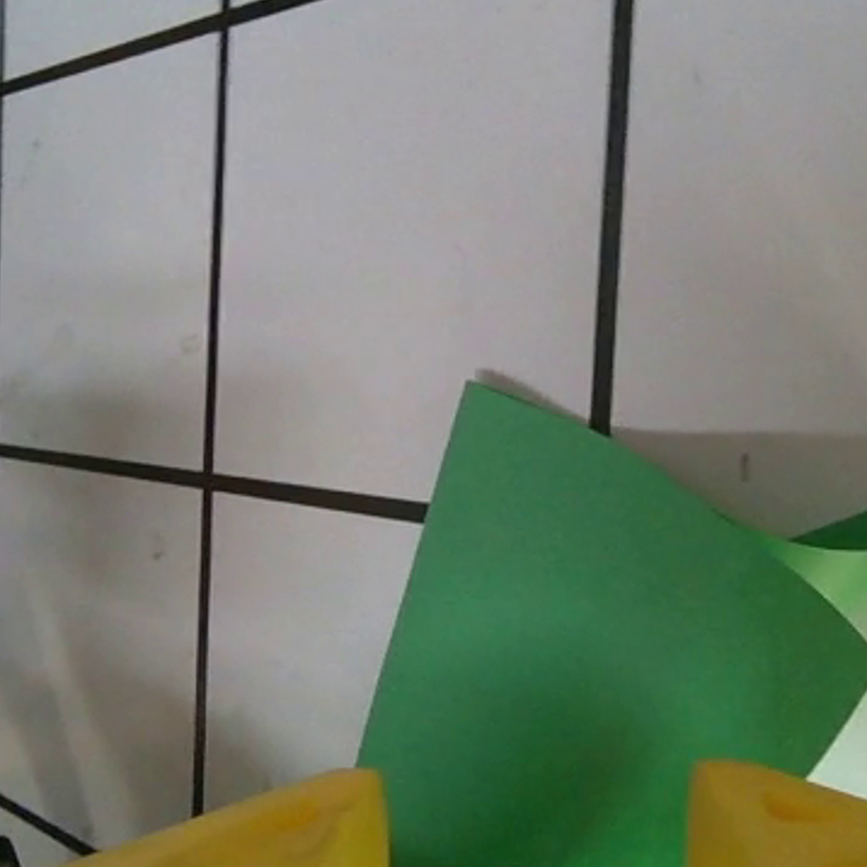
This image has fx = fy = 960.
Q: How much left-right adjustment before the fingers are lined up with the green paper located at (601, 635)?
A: Right: 1.2 cm.
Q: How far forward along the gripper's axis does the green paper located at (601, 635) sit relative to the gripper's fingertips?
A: 5.3 cm.
